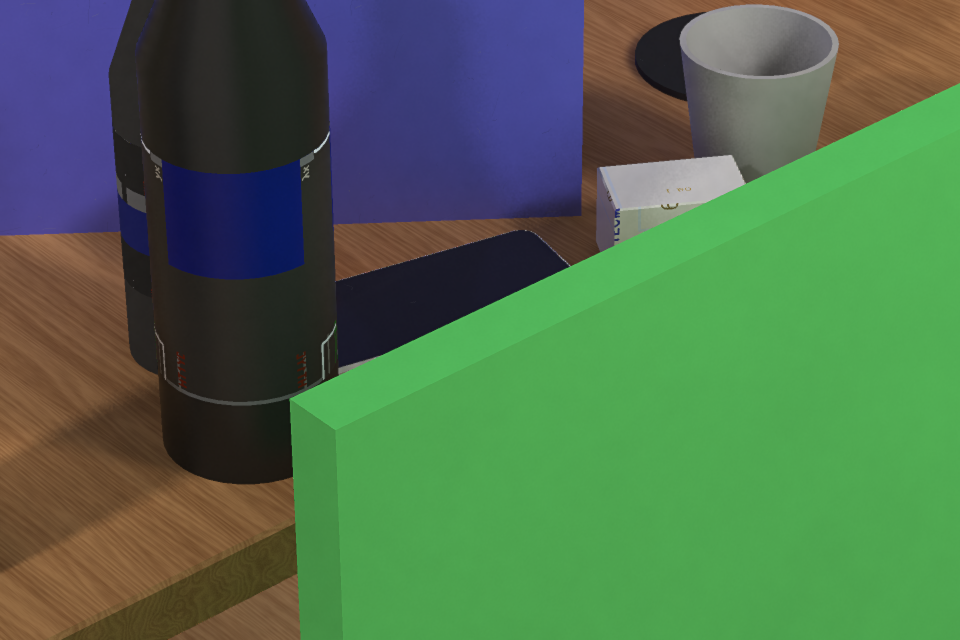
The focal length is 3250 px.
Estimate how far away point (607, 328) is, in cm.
93.5
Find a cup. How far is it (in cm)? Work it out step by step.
Location: (757, 84)
Edges: (687, 101), (829, 83)
Size in the image = √((829 - 687)² + (101 - 83)²) = 143 px
Physical size ≈ 6.6 cm
Depth = focal length · physical size / size in the image = 3250 · 6.6 / 143 = 150.0 cm
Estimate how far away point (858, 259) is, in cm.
100.3
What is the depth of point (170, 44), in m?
1.262
